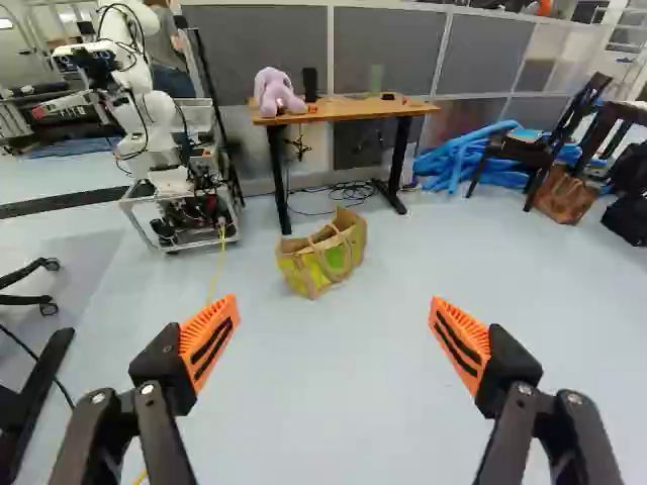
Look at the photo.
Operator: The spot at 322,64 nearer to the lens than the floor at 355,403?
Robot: No.
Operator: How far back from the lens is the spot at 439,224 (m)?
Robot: 1.709m.
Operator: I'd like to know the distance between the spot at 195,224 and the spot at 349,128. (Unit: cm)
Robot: 131.5cm.
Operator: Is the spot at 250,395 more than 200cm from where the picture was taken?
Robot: No.
